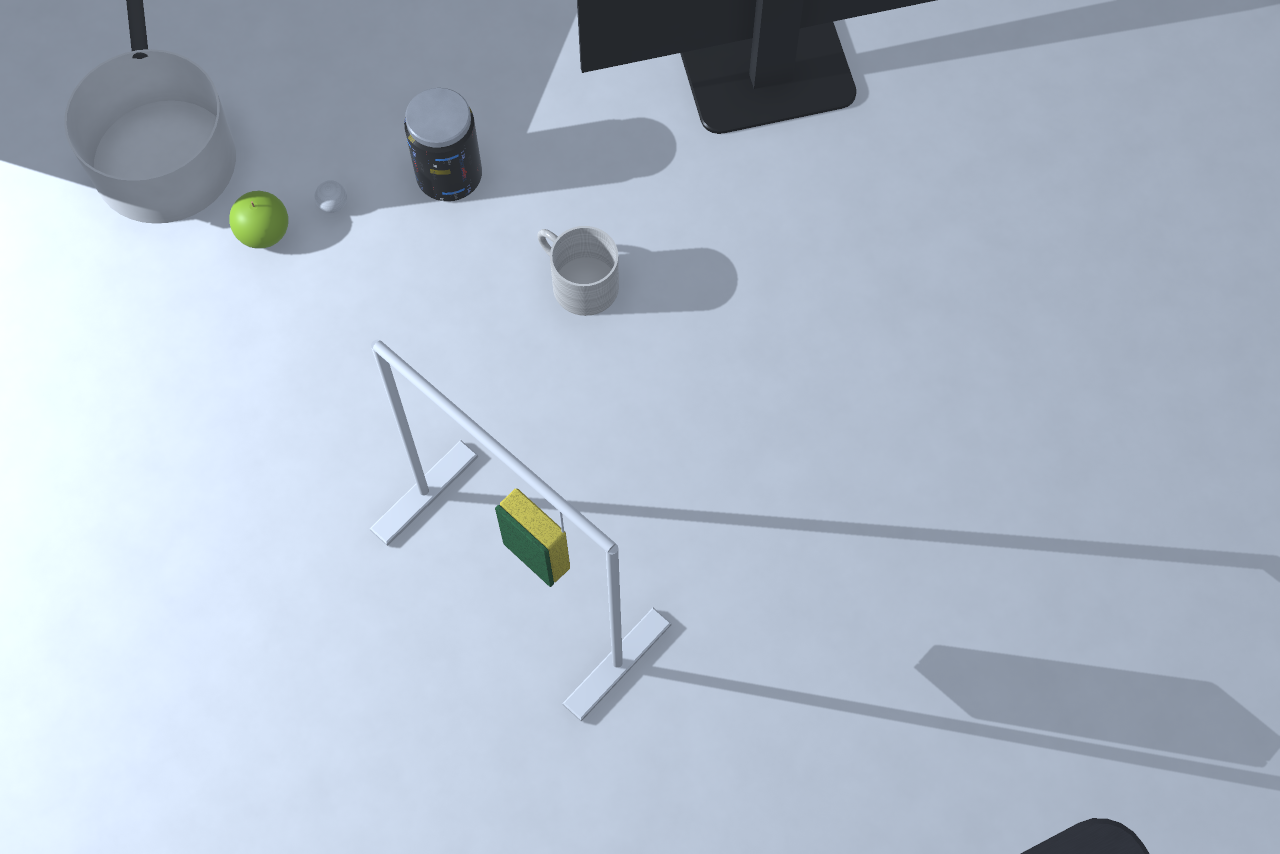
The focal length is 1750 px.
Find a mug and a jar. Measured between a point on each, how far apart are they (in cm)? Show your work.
Mug: at (583, 268), depth ≈ 230.3 cm
Jar: at (443, 144), depth ≈ 221.8 cm
Difference in the image plane ≈ 23.0 cm
Depth difference = 230.3 − 221.8 = 8.5 cm
Distance = √(difference in the image plane² + depth difference²) = √(23.0² + 8.5²) = 24.5 cm
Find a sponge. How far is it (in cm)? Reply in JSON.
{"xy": [533, 537], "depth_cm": 179.6}
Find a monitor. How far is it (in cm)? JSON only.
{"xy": [734, 52], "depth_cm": 242.8}
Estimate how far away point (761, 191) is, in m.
2.353
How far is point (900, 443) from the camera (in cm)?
221.0
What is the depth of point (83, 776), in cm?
204.6
